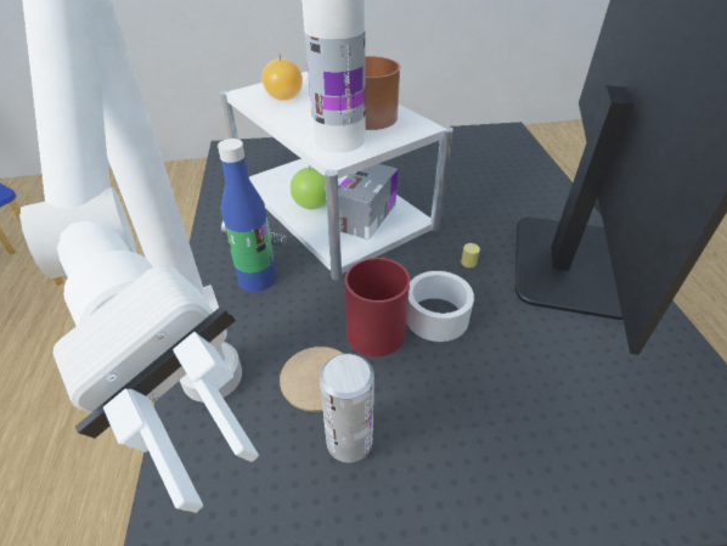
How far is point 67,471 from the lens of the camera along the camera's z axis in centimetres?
148.1

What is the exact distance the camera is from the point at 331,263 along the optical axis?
0.738 m

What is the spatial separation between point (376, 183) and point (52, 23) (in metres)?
0.526

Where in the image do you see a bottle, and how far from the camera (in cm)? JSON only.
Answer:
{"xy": [246, 221], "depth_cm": 65.0}

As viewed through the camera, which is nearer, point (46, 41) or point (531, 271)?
point (46, 41)

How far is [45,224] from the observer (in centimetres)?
34.2

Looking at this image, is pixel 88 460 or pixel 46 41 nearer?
pixel 46 41

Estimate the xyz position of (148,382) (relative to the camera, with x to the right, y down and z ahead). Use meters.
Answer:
(-0.124, 0.063, 0.279)

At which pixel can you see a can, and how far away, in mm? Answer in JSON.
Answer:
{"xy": [348, 406], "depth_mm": 457}

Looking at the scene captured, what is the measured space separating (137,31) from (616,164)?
8.363 ft

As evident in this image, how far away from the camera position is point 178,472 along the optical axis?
245 mm

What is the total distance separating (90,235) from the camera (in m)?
0.337

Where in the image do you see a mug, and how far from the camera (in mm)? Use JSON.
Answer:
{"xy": [376, 317], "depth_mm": 594}

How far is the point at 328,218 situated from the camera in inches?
26.76

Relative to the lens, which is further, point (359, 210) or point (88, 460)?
point (88, 460)

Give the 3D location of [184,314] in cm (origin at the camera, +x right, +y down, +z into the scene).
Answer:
(-10.2, 2.3, 27.4)

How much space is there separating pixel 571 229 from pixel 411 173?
384 mm

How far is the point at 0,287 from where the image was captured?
82.00 inches

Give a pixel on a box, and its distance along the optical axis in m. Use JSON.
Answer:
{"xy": [367, 200], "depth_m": 0.765}

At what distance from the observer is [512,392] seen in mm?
605

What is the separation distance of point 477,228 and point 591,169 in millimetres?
246
